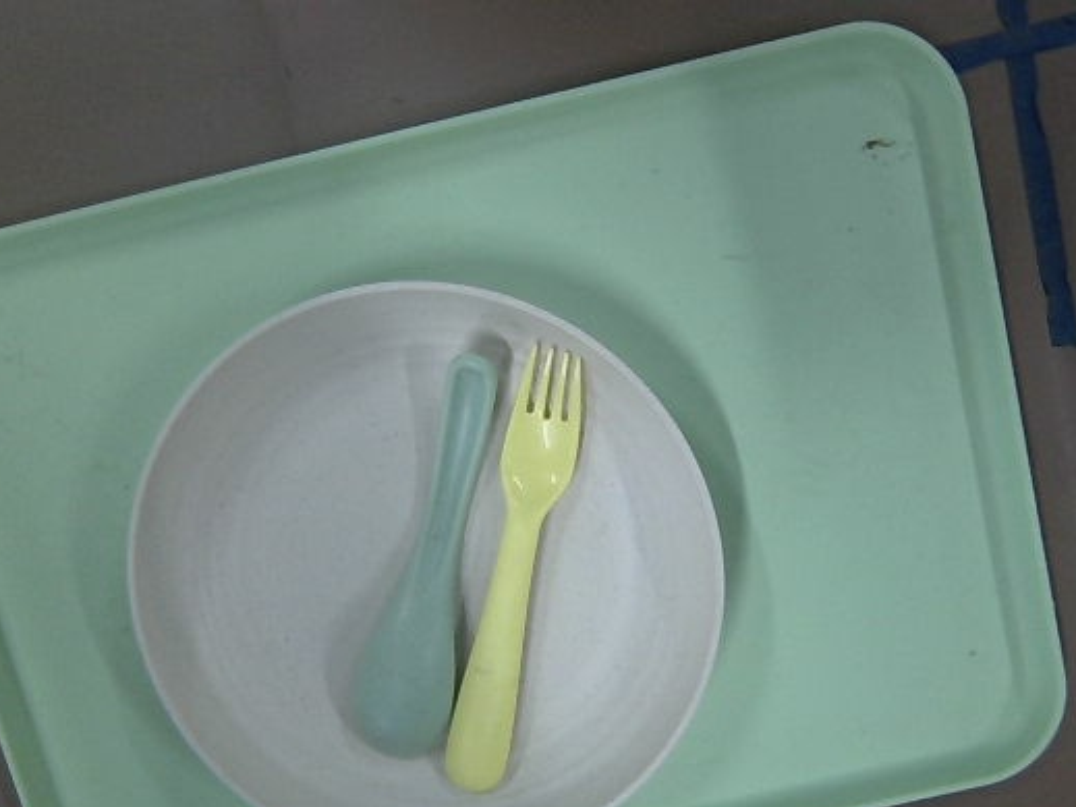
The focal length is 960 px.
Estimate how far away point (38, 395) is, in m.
0.327
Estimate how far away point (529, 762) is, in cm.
34.4
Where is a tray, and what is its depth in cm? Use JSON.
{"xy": [757, 218], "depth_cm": 31.9}
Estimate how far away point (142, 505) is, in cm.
31.3
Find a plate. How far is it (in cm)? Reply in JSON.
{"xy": [282, 496], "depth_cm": 32.5}
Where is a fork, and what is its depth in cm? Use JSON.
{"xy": [540, 451], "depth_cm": 31.9}
